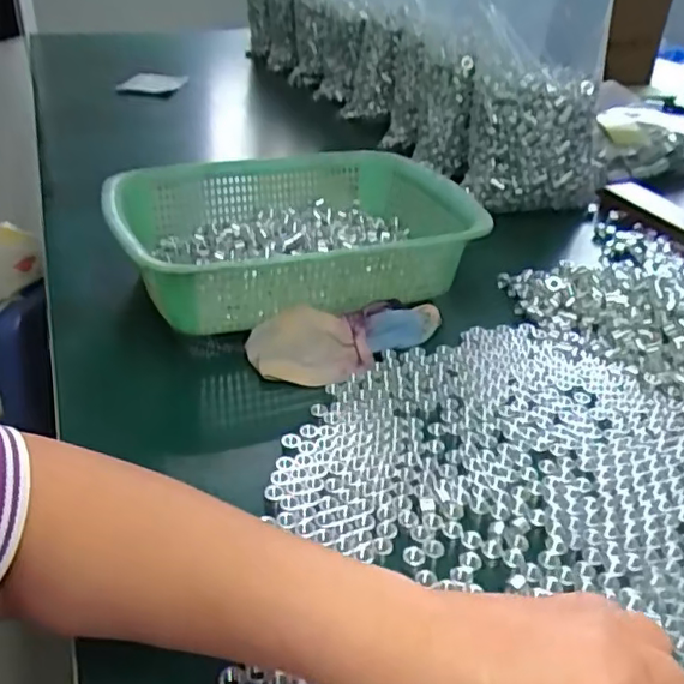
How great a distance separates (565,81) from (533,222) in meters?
0.152

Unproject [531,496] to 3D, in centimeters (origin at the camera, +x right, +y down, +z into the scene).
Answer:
(11.4, 9.3, 43.1)

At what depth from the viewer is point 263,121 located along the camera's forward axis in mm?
1308

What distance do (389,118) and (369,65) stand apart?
84 mm

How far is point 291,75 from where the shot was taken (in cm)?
131.7

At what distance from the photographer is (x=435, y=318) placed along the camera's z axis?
1.934 feet

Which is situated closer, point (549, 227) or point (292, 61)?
point (549, 227)

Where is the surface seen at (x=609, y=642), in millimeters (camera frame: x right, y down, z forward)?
(100, 112, 266)

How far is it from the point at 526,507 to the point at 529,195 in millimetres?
439

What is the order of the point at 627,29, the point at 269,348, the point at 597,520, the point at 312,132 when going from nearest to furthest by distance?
1. the point at 597,520
2. the point at 269,348
3. the point at 627,29
4. the point at 312,132

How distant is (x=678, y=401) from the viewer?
20.18 inches

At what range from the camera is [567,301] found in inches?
24.03

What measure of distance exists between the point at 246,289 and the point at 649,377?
309 mm

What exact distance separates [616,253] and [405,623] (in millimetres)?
538

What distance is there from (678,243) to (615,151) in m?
0.192

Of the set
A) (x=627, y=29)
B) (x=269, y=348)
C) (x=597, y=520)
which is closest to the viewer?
(x=597, y=520)

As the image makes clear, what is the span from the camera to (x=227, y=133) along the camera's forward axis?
4.586 feet

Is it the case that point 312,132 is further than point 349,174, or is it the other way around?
point 312,132

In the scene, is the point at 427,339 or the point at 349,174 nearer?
the point at 427,339

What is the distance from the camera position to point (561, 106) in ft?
2.291

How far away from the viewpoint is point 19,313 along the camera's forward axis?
118.9 cm

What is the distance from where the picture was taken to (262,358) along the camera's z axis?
53.1 centimetres

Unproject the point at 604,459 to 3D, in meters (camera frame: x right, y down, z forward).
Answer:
(0.169, 0.075, 0.459)
